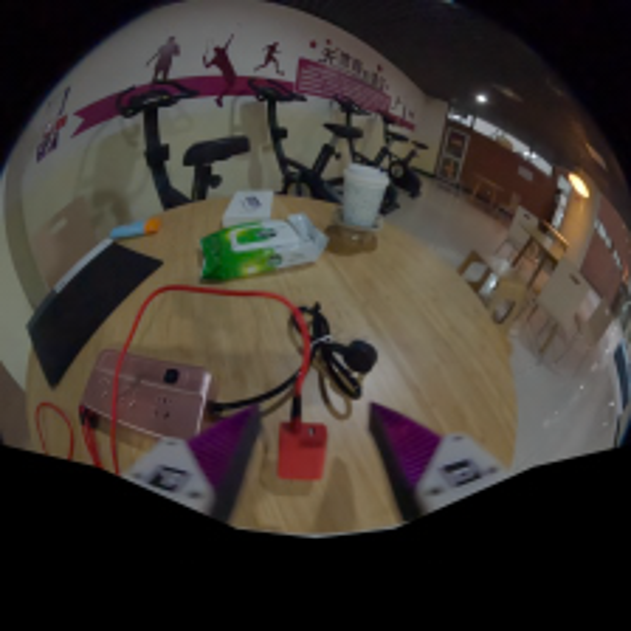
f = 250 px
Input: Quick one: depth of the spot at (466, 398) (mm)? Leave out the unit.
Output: 261
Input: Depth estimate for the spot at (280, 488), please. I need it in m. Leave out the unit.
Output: 0.179
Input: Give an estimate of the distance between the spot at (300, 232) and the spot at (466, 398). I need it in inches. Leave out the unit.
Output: 14.3
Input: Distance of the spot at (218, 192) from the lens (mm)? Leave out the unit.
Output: 1970
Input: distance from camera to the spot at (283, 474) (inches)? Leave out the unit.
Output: 6.1
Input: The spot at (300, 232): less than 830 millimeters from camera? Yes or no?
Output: Yes
